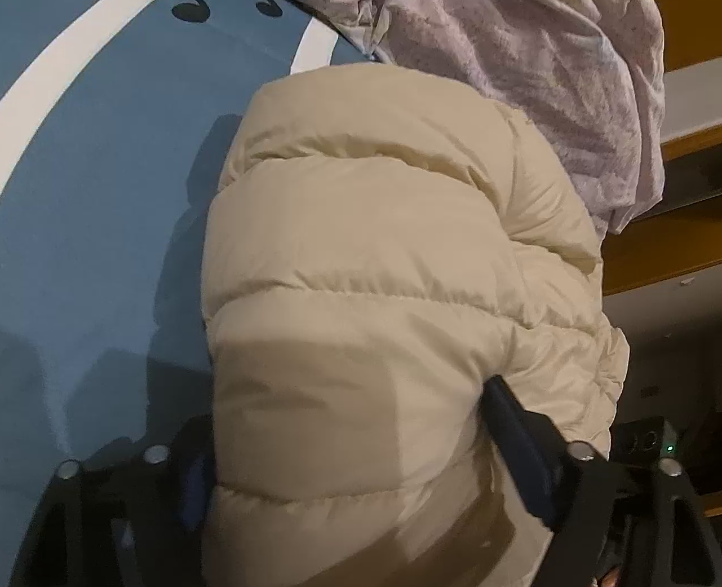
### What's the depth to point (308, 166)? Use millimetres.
Somewhere near 93 millimetres.

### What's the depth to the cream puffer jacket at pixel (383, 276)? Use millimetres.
Somewhere near 85 millimetres.

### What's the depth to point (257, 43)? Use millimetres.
Somewhere near 167 millimetres.

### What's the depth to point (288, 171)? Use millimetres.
Somewhere near 92 millimetres.

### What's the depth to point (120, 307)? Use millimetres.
Somewhere near 96 millimetres.

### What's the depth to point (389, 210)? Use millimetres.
Somewhere near 90 millimetres.

